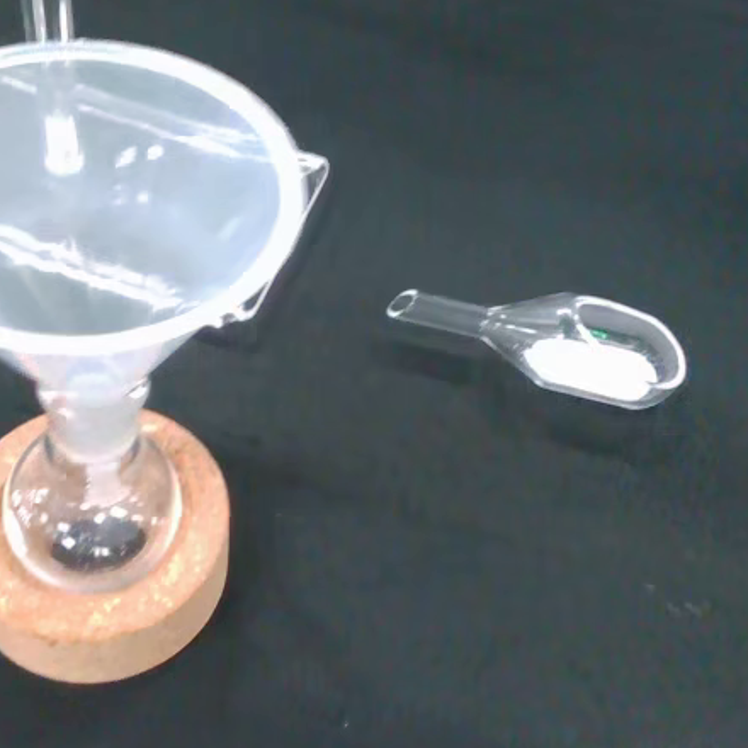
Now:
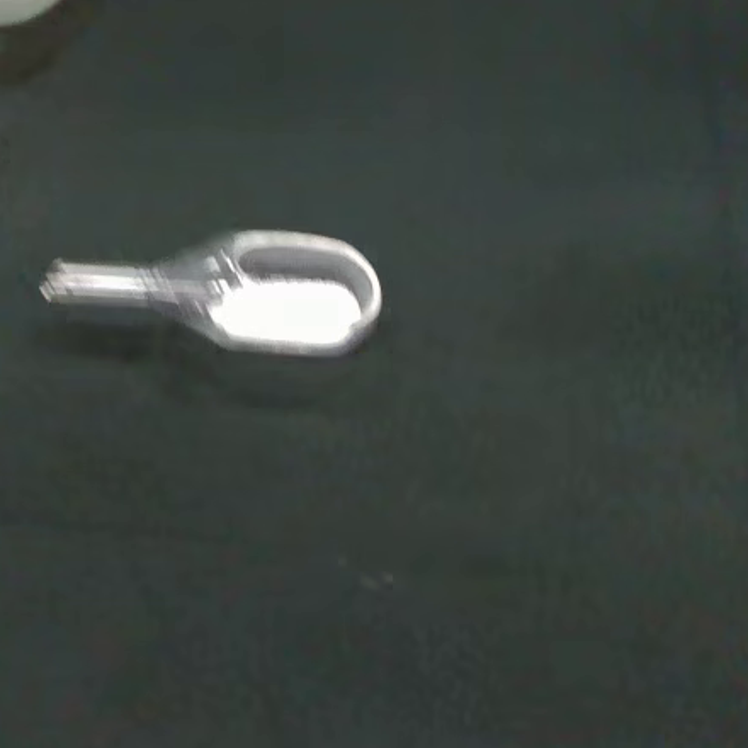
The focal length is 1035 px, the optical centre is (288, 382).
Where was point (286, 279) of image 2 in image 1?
[597, 338]
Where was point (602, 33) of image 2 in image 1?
out of view
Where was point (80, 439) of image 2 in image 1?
[420, 442]
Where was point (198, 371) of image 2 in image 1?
[516, 403]
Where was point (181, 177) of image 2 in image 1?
[491, 236]
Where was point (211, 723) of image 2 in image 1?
[547, 693]
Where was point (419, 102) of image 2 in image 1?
[695, 208]
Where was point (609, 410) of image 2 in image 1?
out of view
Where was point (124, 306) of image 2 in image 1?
[449, 337]
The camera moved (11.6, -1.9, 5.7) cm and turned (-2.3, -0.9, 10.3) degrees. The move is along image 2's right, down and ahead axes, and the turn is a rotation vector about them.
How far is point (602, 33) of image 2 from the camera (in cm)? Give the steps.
Same point in image 1: out of view, so can't triangulate
Depth ≈ 40.1 cm
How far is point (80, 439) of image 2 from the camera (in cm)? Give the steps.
Same point in image 1: (420, 442)
Lens distortion: small
With the camera's turn undone = (420, 442) rotated by (2.3, 0.9, -10.3) degrees = (441, 375)
Disparity in x = 441 − 80 = 361 px
Pixels from centre = 441 − 288 = 153 px
Depth = (focal length × move right − pixels from centre × move ahead) / disparity = (1035 × 11.6 − 153 × 5.7) / 361 = (12006 − 872.1) / 361 = 11133.9 / 361 = 30.8 cm
